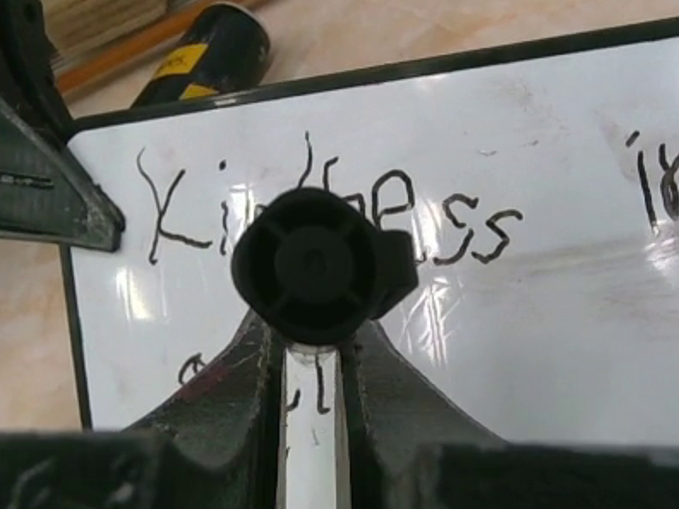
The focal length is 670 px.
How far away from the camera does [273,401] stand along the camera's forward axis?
9.6 cm

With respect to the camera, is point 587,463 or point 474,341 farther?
point 474,341

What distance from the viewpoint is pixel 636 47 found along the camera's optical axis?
0.190m

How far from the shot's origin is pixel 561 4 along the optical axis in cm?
41.7

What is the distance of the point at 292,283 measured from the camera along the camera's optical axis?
7.6 centimetres

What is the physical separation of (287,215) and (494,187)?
0.477 ft

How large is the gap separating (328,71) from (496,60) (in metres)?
0.274

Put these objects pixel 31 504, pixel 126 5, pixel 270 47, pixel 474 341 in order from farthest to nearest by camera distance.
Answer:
pixel 126 5, pixel 270 47, pixel 474 341, pixel 31 504

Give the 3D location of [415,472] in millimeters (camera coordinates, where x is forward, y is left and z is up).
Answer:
(41, -5, -13)

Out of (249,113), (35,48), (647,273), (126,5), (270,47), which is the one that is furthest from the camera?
(126,5)

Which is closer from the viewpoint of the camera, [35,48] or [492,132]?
[492,132]

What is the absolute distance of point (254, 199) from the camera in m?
0.242

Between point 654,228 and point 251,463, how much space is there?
0.159 metres

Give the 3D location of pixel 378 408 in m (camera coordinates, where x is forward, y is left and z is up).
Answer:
(0.087, -0.005, -0.020)

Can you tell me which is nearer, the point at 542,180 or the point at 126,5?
the point at 542,180

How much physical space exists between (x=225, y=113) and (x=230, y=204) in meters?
0.033

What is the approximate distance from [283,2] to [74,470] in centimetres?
53.7

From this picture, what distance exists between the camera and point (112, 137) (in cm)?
26.2

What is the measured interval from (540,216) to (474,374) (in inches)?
2.15

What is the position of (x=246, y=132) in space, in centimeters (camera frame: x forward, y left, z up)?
(24.0, 3.4, 4.4)

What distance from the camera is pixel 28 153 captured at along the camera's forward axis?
263mm

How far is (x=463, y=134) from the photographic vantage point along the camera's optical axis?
211mm

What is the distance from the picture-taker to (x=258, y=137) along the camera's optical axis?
238 millimetres
